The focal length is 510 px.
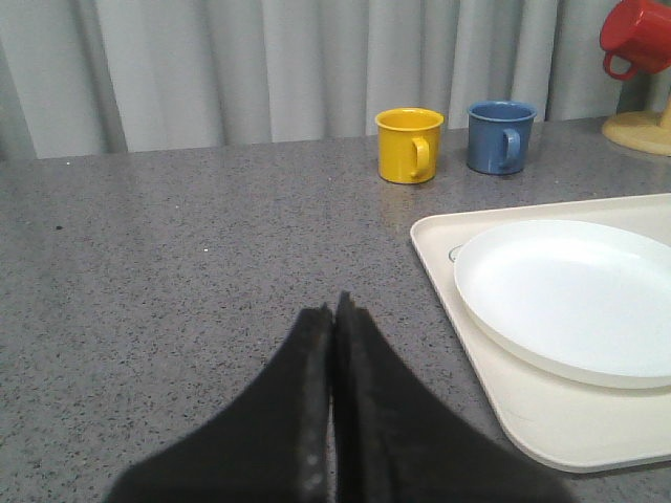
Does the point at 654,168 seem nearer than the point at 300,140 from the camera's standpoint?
Yes

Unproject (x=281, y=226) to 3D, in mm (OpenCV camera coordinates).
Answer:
(-56, -1, 522)

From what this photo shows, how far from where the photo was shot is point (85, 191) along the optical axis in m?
0.613

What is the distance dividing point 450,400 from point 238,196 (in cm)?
35.6

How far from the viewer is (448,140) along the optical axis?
72.9 centimetres

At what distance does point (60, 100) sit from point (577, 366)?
26.76 inches

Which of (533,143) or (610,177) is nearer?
(610,177)

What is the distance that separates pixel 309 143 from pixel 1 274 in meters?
0.416

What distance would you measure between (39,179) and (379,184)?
425mm

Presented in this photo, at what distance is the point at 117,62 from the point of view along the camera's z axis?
67.2 centimetres

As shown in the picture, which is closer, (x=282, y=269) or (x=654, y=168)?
(x=282, y=269)

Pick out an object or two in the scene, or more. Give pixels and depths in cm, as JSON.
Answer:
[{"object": "tray", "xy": [521, 411], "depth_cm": 30.7}]

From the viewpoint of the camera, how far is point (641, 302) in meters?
0.391

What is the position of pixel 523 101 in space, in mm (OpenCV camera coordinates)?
(275, -187, 760)

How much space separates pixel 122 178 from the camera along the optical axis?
644 mm

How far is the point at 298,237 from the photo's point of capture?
1.644ft

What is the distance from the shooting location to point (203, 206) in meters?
0.566

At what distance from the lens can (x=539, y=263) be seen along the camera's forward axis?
0.442 meters
